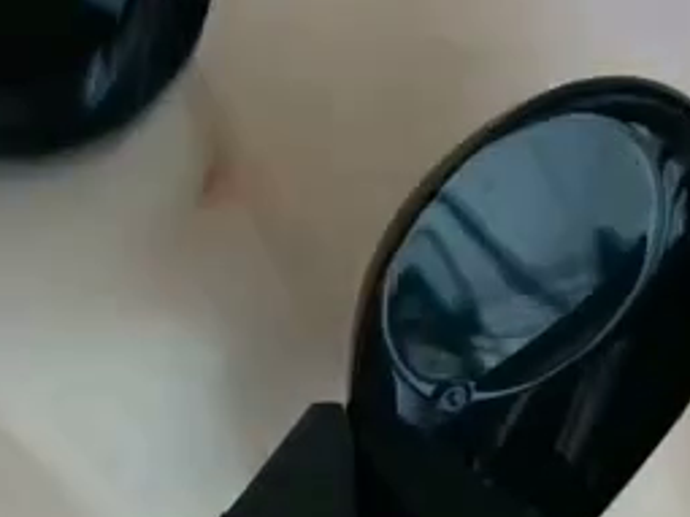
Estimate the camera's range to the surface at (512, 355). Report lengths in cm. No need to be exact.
About 13 cm.
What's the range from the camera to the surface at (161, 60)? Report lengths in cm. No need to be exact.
Around 10 cm.
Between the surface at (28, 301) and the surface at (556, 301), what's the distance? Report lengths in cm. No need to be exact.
Around 7 cm.
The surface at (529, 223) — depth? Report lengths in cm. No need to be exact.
That's 12 cm.
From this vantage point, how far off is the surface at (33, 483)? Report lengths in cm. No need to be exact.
Roughly 12 cm.
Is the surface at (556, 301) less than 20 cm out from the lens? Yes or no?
Yes
